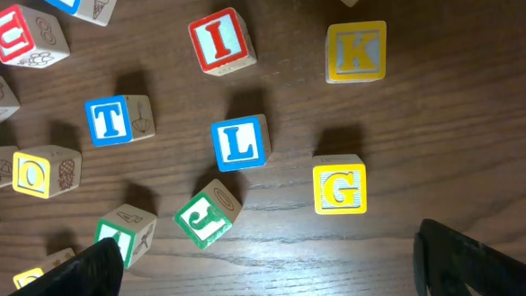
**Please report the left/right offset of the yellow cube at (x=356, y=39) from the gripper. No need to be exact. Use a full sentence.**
The lateral shift required before the jaws line up with the yellow cube at (x=356, y=39) is 52 millimeters right.

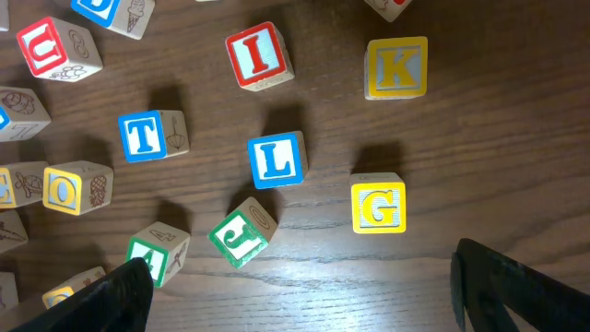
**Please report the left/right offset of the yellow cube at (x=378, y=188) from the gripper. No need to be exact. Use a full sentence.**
The lateral shift required before the jaws line up with the yellow cube at (x=378, y=188) is 48 millimeters right.

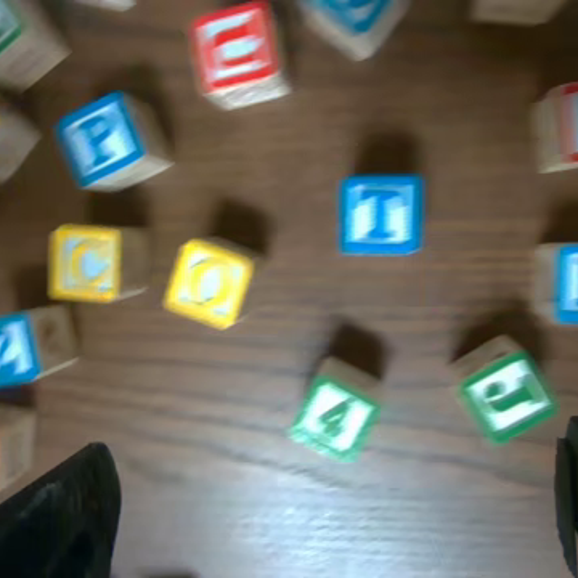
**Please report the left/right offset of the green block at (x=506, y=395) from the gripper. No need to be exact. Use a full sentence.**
The lateral shift required before the jaws line up with the green block at (x=506, y=395) is 72 millimeters right.

